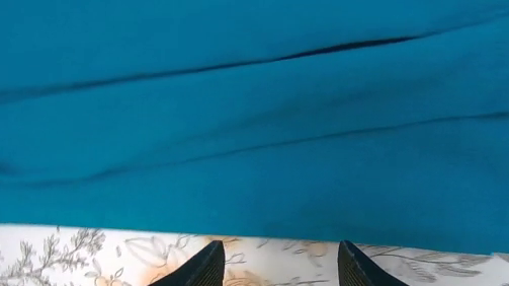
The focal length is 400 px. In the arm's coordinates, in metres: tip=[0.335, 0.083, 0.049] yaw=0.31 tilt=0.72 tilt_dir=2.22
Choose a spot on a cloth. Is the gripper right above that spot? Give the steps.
Cloth: at (119, 109)
Where the gripper would land: (302, 226)
Error right in the image ≈ -0.091 m
Error up in the image ≈ 0.053 m
Image right, in the arm's axes = (cos(yaw), sin(yaw)) = (cos(0.31), sin(0.31)) = (0.952, 0.305)
Image up, in the arm's axes = (-sin(yaw), cos(yaw)) = (-0.305, 0.952)
Move = error right × image right + error up × image up = -0.091 × (0.952, 0.305) + 0.053 × (-0.305, 0.952) = (-0.103, 0.023) m
New position = tip + move = (0.335, 0.083) + (-0.103, 0.023) = (0.232, 0.106) m
Length of the move = √((-0.103)² + 0.023²) = 0.106 m
Lined up (within 0.02 m)? 0.106 ≥ 0.02, so no
